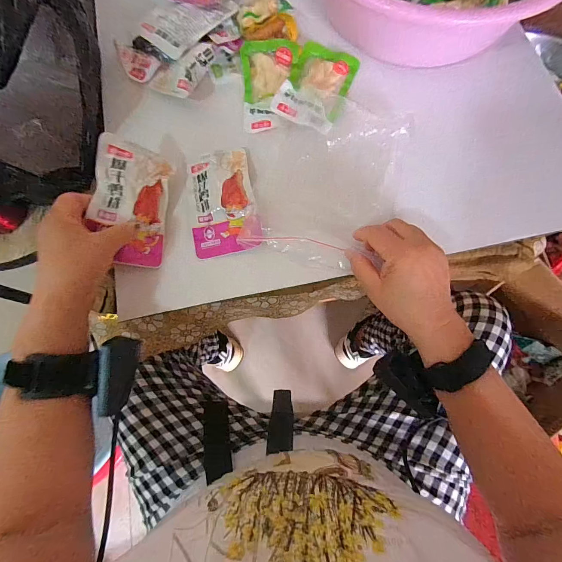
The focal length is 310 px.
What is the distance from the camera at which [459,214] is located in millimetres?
379

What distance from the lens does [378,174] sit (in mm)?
380

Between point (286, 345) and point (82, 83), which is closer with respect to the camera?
point (82, 83)

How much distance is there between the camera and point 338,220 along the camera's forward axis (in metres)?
0.363

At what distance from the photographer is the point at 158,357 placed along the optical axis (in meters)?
0.414

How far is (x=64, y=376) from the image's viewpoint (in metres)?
0.266

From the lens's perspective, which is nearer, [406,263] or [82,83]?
[406,263]

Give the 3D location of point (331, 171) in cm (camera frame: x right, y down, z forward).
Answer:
(6.1, -13.2, 37.5)

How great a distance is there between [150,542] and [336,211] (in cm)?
34.0

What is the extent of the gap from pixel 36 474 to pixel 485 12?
0.655 meters

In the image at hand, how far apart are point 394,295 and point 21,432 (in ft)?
1.094

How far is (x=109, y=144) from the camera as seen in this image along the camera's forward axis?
13.38 inches

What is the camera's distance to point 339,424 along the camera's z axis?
407mm

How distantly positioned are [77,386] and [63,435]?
3.9cm

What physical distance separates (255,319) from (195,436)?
503mm

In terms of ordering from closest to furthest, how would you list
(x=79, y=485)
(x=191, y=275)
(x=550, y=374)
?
(x=79, y=485), (x=191, y=275), (x=550, y=374)

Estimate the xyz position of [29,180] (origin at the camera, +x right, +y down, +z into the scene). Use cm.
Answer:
(-31.9, -12.7, 39.3)

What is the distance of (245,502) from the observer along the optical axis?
22.5 centimetres

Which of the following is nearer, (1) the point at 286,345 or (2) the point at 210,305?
(2) the point at 210,305

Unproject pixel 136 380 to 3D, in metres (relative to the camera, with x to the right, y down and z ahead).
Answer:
(-0.182, 0.126, 0.392)

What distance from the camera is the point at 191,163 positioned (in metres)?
0.390

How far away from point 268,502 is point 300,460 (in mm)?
78

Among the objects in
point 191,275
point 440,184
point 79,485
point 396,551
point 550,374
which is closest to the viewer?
point 396,551
